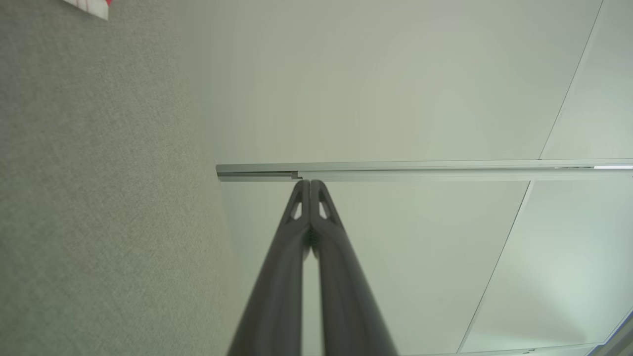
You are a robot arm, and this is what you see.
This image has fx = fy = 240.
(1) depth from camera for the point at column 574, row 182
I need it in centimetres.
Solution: About 79.1 cm.
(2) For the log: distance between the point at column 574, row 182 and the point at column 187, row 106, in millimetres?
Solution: About 1169 mm.
